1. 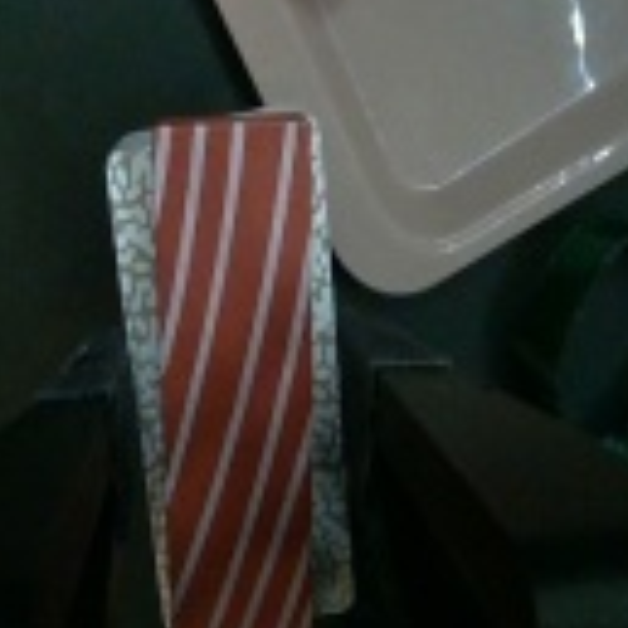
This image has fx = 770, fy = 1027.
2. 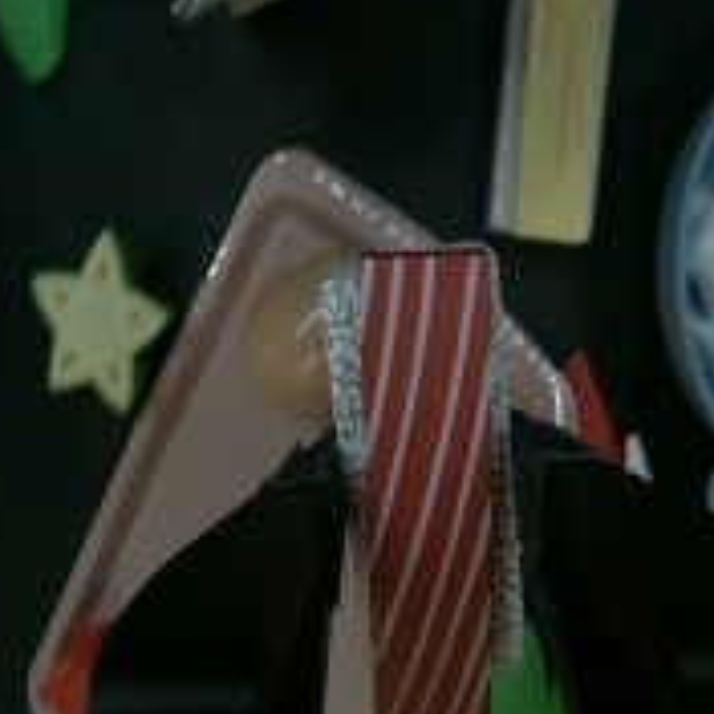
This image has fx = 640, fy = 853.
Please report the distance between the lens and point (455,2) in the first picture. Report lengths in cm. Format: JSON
{"result_cm": 21}
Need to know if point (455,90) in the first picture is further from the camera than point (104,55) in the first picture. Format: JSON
{"result": true}
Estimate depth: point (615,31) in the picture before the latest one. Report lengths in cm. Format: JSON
{"result_cm": 22}
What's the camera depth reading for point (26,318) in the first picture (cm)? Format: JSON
{"result_cm": 20}
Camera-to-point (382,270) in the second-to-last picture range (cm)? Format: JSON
{"result_cm": 22}
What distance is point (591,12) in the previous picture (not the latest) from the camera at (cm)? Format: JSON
{"result_cm": 22}
